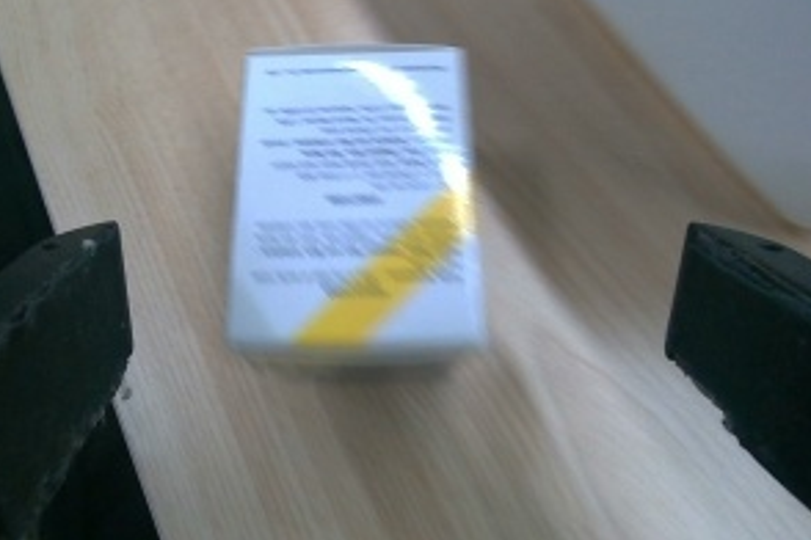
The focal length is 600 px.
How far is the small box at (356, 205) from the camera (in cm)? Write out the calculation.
True size ≈ 4.5 cm
Edge pixels: (233, 205), (470, 205)
Size in pixels = 470 - 233 = 237 px
Depth = focal length × true size / size in pixels = 600 × 4.5 / 237 = 11.4 cm
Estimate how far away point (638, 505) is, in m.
0.13
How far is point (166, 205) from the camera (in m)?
0.17
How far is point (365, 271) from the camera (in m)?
0.11
